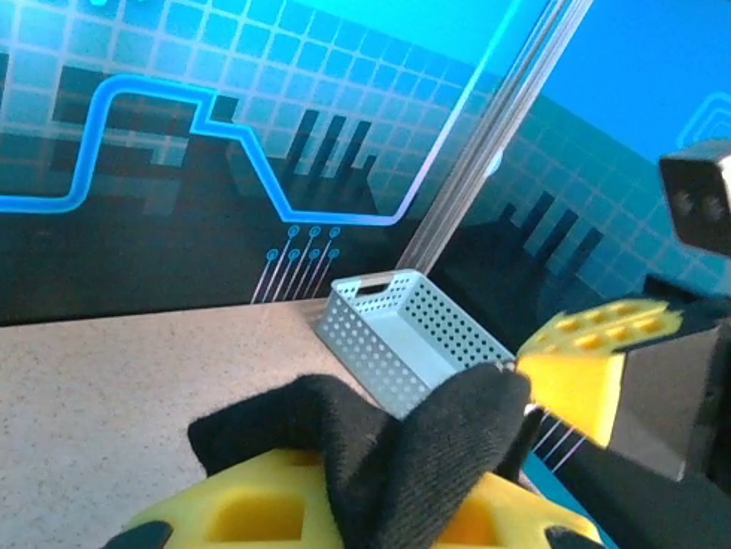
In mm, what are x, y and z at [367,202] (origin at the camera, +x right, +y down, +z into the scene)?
(3, -103, 824)

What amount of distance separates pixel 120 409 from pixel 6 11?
373mm

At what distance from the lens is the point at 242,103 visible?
1.967 feet

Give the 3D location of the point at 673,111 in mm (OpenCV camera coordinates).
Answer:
(369, -196, 692)

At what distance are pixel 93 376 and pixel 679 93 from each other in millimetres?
737

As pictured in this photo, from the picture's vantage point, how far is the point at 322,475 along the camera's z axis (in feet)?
0.247

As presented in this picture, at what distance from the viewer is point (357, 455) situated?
0.072m

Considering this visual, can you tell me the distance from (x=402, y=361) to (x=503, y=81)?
42.2cm

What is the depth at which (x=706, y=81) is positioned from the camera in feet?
2.183

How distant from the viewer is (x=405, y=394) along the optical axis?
0.730m

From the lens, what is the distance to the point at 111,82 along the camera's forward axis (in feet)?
1.658

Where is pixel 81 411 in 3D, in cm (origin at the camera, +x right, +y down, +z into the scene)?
(-27.6, 13.2, 55.9)

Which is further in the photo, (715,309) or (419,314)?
(419,314)

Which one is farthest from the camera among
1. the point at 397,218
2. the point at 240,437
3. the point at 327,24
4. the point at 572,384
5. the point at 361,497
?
the point at 397,218

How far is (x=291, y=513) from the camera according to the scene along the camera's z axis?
2.82 inches

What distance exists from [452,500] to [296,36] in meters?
0.588

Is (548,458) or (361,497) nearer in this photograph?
(361,497)

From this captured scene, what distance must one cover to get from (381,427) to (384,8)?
0.631 meters

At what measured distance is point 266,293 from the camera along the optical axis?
32.37 inches

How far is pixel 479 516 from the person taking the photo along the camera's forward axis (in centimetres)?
7.1

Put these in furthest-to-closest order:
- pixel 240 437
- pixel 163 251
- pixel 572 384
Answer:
1. pixel 163 251
2. pixel 572 384
3. pixel 240 437

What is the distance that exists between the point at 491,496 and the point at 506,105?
824mm

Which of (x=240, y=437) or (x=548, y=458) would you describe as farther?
(x=548, y=458)
